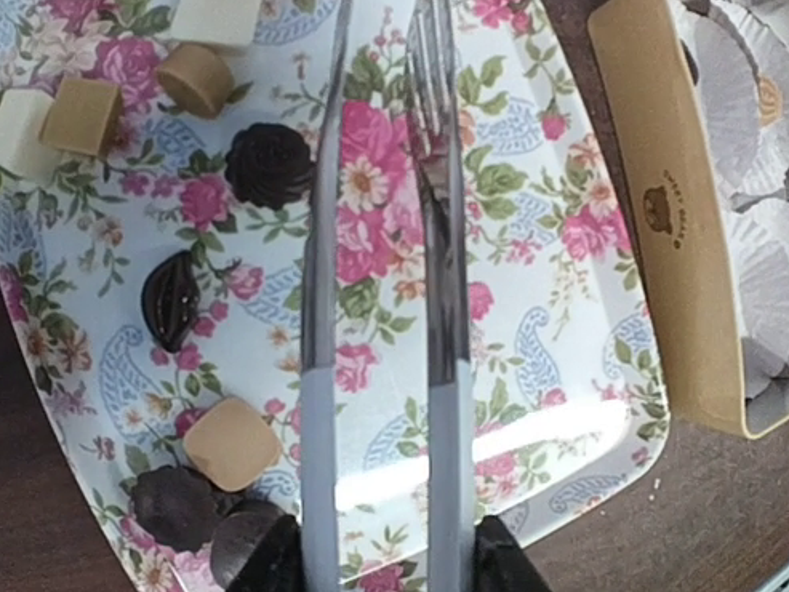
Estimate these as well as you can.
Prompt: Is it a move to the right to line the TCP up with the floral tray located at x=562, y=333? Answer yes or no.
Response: Yes

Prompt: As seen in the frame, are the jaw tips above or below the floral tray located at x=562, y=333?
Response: Below

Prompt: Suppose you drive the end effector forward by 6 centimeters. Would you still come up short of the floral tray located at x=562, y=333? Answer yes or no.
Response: Yes

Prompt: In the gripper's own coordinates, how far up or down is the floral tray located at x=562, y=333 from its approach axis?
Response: Down 2.1 centimeters

